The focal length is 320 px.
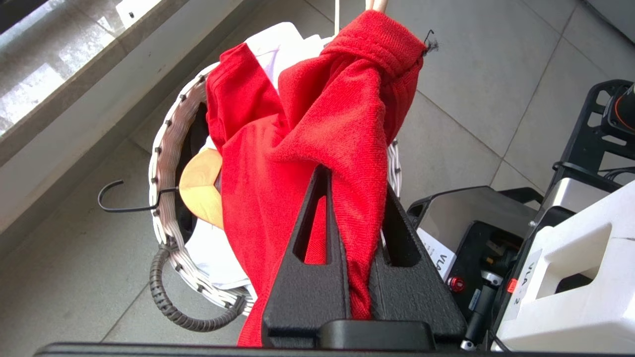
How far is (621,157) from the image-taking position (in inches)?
19.70

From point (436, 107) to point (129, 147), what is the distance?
2.757 feet

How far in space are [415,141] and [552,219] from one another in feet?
1.652

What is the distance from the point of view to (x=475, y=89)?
3.385 feet

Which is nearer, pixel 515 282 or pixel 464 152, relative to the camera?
pixel 515 282

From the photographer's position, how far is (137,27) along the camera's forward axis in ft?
1.675

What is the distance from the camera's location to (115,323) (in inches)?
25.94

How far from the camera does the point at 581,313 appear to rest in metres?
0.259

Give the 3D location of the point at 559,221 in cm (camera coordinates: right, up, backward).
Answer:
(35.0, -5.5, -46.0)

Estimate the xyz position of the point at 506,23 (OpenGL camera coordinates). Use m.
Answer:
(0.668, 0.568, -1.127)

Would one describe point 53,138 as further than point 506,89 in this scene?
No

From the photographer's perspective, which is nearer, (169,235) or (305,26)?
(169,235)

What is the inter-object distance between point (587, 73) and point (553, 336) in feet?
4.340

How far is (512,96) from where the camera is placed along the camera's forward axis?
1069 mm

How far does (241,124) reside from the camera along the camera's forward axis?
1.338ft

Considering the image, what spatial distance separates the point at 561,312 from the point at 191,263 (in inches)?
16.31

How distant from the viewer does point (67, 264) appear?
0.658m

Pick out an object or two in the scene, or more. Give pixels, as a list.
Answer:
- red garment (307, 119)
- black hook (127, 210)
